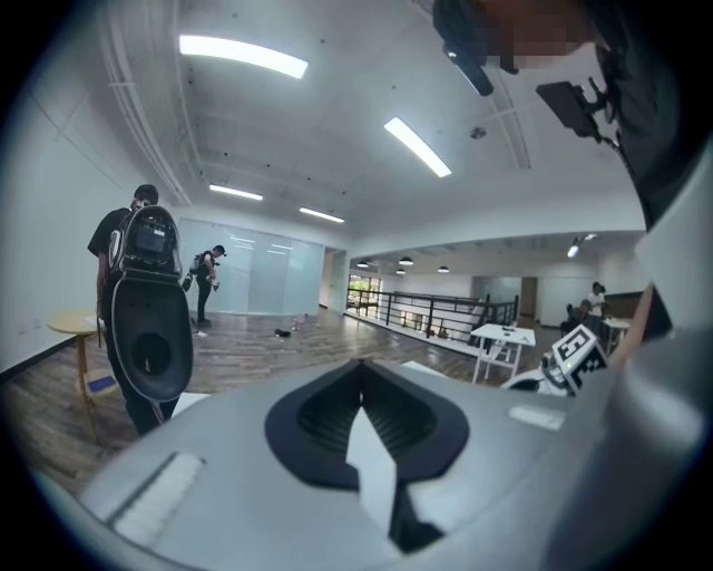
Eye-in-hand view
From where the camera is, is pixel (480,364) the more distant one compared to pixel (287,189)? no
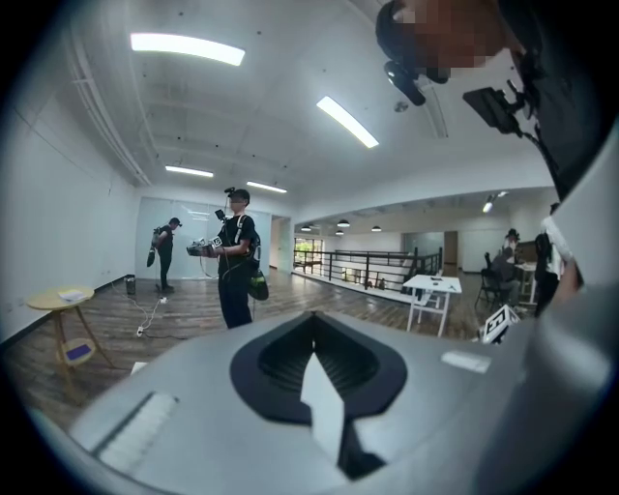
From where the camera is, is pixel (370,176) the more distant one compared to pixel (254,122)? yes
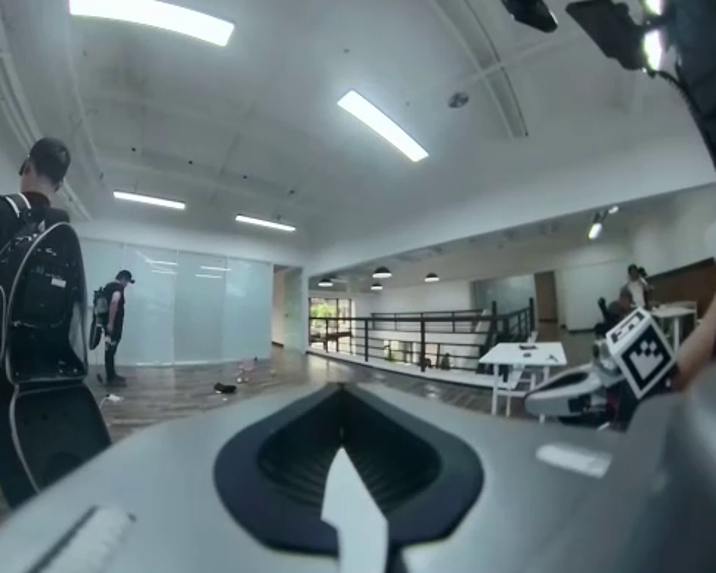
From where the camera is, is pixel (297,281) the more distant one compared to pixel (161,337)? yes
